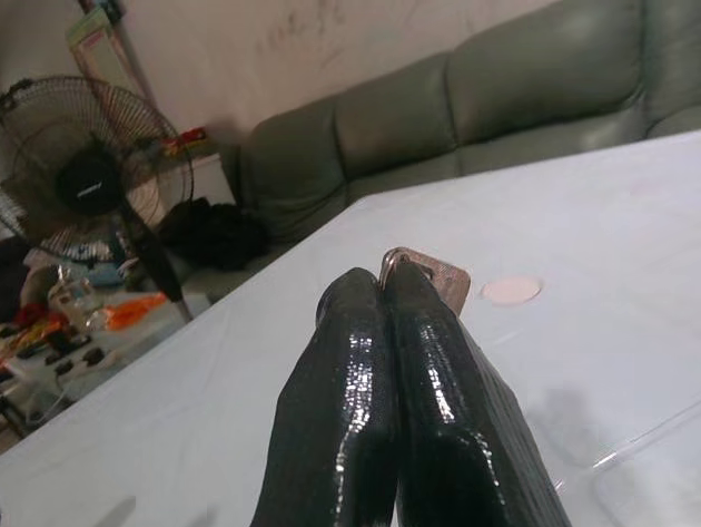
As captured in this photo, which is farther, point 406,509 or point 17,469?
point 17,469

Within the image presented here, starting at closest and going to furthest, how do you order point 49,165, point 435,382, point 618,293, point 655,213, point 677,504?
point 435,382, point 677,504, point 618,293, point 655,213, point 49,165

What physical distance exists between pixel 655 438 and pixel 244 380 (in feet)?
0.96

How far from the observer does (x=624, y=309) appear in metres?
0.30

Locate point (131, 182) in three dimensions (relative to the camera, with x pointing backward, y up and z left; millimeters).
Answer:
(-1110, 203, 545)

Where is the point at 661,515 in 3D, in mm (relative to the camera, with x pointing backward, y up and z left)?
(-176, -98, -122)

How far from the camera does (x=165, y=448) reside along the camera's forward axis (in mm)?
333

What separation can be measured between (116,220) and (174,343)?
2.402 feet

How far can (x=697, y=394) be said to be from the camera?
0.22 meters

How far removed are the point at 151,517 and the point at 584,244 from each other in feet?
1.29

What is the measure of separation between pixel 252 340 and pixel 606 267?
0.33 m

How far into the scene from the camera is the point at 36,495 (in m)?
0.33

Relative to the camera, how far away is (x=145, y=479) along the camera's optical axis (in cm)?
30.7

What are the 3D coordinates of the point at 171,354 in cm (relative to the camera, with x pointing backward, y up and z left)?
(-48.7, -9.9, 19.4)

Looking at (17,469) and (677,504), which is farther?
(17,469)

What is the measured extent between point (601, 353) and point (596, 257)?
0.13m

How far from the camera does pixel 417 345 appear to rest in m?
0.07

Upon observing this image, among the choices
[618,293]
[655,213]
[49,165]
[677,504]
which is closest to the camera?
[677,504]

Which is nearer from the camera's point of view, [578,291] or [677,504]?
[677,504]

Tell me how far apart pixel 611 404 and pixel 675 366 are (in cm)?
4.4

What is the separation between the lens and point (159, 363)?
47.7 cm

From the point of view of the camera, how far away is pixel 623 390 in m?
0.24

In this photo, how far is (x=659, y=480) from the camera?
0.616ft
